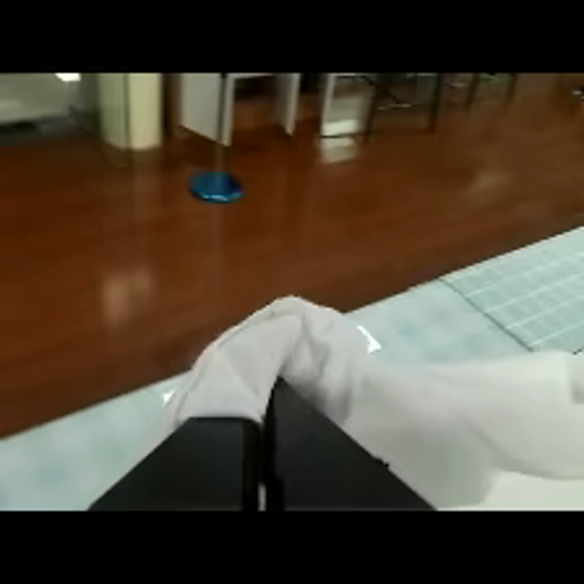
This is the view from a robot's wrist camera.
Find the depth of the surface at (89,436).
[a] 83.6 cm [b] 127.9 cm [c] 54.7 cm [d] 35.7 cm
[a]
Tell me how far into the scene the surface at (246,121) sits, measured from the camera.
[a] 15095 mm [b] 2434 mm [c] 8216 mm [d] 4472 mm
[b]
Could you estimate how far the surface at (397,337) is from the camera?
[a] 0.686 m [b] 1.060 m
[b]
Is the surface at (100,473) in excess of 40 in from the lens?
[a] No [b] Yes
[a]
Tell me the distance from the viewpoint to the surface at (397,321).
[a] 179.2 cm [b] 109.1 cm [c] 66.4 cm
[b]
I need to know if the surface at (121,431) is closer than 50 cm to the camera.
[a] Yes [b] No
[b]
